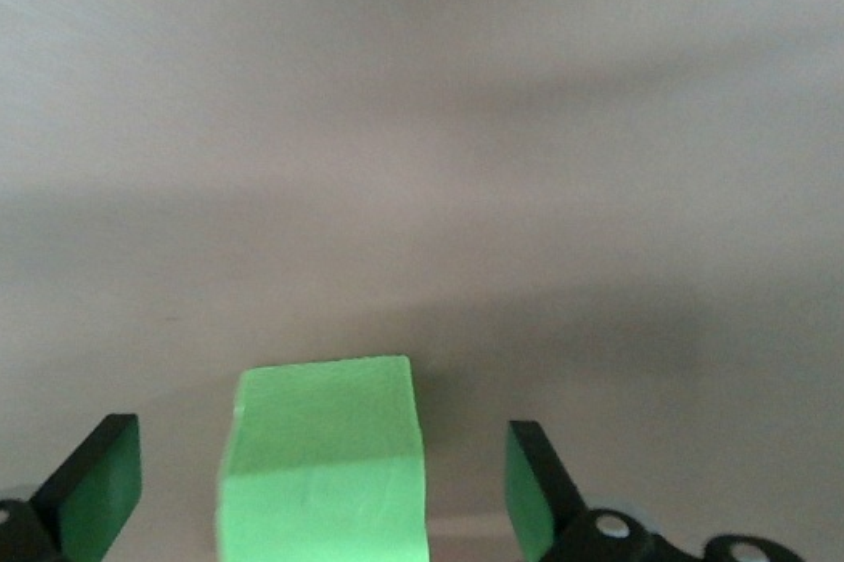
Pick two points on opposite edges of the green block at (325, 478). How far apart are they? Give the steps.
Actual size ≈ 5.5 cm
Endpoints: (221, 484), (423, 474)
Size in pixels = sqrt((423 - 221)^2 + (484 - 474)^2) = 202 px
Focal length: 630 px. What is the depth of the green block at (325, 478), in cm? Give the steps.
Distance = focal length * actual size / size in pixels = 630 * 5.5 / 202 = 17.2 cm
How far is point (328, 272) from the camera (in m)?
0.22
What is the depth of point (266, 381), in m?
0.21
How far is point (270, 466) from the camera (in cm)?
17.0
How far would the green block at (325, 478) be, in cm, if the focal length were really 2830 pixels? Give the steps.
Distance = focal length * actual size / size in pixels = 2830 * 5.5 / 202 = 77.1 cm
